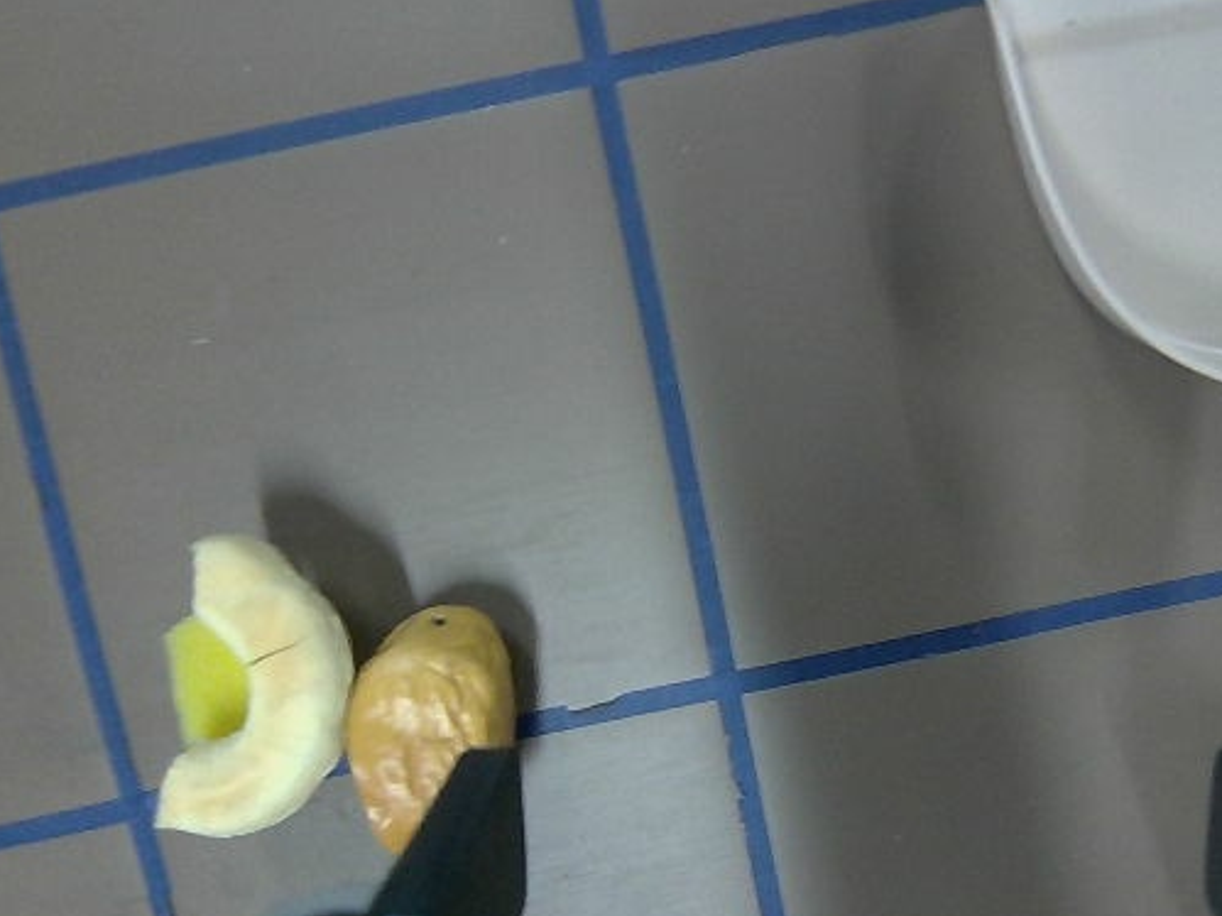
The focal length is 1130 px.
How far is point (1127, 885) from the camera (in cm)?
44.7
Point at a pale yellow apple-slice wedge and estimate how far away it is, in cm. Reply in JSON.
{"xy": [238, 782], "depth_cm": 38.0}
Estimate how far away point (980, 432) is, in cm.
43.4
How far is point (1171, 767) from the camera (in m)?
0.445
